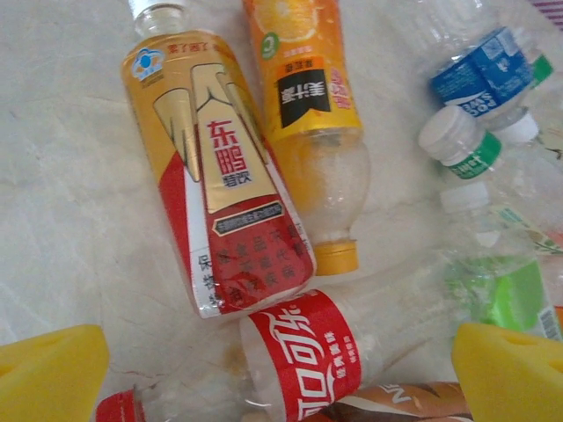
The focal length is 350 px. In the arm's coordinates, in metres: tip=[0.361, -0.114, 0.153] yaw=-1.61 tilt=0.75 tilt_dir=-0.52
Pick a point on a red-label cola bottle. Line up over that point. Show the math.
Red-label cola bottle: pixel (303, 352)
Where the gripper would land: (216, 317)
Error right in the picture ≈ 0.044 m
Error up in the picture ≈ -0.018 m
Picture right, in the arm's axes = (cos(yaw), sin(yaw)) = (cos(-1.61), sin(-1.61)) = (-0.039, -0.999)
Picture up, in the arm's axes = (-sin(yaw), cos(yaw)) = (0.999, -0.039)
Move = error right · picture right + error up · picture up = 0.044 · (-0.039, -0.999) + (-0.018) · (0.999, -0.039) = (-0.020, -0.043) m
Target = tip + move = (0.361, -0.114) + (-0.020, -0.043) = (0.341, -0.157) m
Length of the move = √((-0.020)² + (-0.043)²) = 0.047 m
Lined up before moving (within 0.02 m)? 0.047 ≥ 0.02, so no
